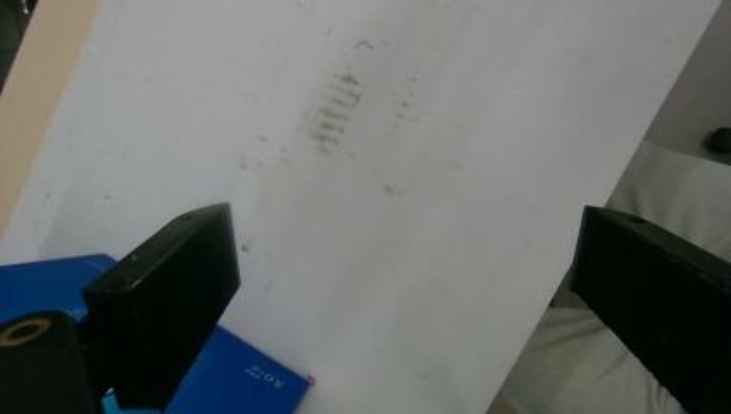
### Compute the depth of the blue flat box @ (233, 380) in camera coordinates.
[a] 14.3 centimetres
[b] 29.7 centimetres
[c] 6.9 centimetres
[b] 29.7 centimetres

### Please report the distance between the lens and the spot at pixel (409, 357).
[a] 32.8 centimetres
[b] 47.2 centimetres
[a] 32.8 centimetres

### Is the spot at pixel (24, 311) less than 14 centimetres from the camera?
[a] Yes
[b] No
[b] No

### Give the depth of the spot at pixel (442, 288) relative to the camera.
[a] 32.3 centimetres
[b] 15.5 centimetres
[a] 32.3 centimetres

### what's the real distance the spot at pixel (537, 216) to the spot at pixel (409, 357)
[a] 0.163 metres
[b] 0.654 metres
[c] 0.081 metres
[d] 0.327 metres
[a] 0.163 metres

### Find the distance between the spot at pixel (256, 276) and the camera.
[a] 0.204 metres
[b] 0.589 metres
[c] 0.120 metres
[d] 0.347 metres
[d] 0.347 metres

